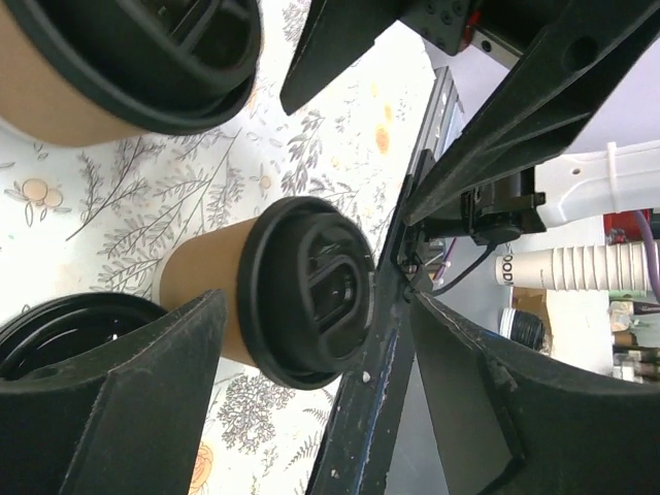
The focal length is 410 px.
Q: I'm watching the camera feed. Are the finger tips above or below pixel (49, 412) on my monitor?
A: In the image, the finger tips are above pixel (49, 412).
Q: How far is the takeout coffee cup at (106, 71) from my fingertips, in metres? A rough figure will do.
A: The gap is 0.10 m.
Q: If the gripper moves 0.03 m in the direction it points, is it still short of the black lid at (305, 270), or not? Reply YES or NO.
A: NO
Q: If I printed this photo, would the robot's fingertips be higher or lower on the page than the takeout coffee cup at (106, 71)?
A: The robot's fingertips are lower in the photo.
